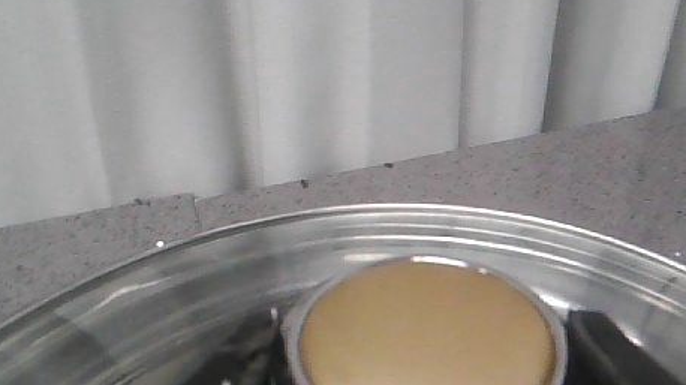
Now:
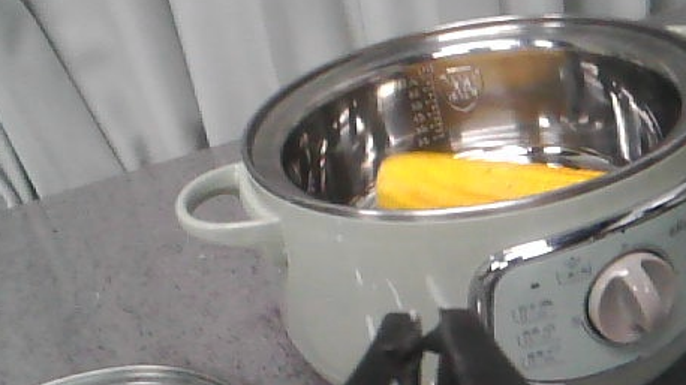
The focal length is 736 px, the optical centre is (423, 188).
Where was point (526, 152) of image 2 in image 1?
out of view
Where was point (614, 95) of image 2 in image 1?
out of view
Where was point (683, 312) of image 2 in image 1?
out of view
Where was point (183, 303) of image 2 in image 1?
out of view
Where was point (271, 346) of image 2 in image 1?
out of view
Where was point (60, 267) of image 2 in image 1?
out of view
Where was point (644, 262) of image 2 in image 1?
out of view
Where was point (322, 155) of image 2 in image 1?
out of view
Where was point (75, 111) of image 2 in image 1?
out of view
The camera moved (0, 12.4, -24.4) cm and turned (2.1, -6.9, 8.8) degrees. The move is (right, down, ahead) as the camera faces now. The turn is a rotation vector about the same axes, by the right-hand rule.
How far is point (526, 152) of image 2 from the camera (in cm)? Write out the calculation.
In image 1: out of view, so can't triangulate
Depth by eye ≈ 47.9 cm
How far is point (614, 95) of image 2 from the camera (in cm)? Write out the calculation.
In image 1: out of view, so can't triangulate
Depth by eye ≈ 43.6 cm
